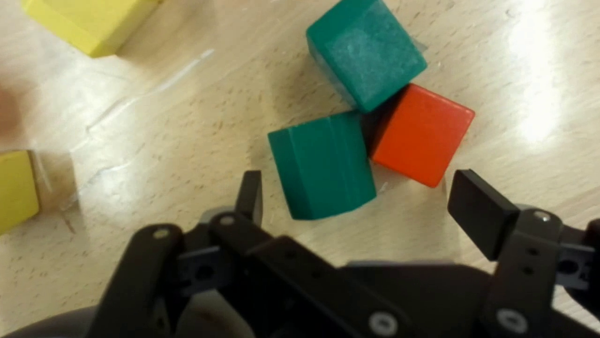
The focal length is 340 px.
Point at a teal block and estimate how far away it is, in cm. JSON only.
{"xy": [368, 51], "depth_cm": 13.3}
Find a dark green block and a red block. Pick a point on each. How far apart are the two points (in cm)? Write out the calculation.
Dark green block: at (323, 166), depth ≈ 14.9 cm
Red block: at (424, 134), depth ≈ 14.7 cm
Difference across the image ≈ 4.5 cm
Depth difference = 14.9 − 14.7 = 0.2 cm
Total distance = √(difference across the image² + depth difference²) = √(4.5² + 0.2²) = 4.5 cm
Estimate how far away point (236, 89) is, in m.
0.179
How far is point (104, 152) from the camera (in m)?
0.188
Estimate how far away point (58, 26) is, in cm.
14.4
